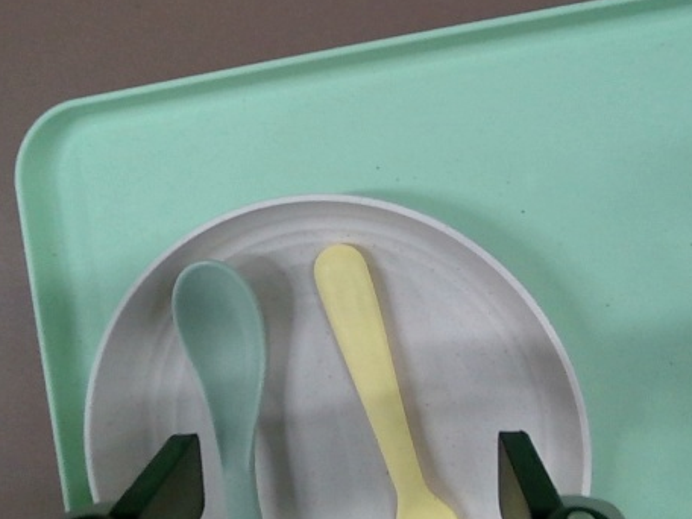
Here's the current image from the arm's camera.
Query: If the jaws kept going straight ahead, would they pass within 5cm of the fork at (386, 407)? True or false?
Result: true
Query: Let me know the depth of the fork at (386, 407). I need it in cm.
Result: Roughly 23.4cm from the viewpoint.
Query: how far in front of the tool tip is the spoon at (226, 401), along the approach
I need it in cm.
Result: Approx. 6.6cm.
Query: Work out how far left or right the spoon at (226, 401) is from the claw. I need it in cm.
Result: About 5.3cm left.
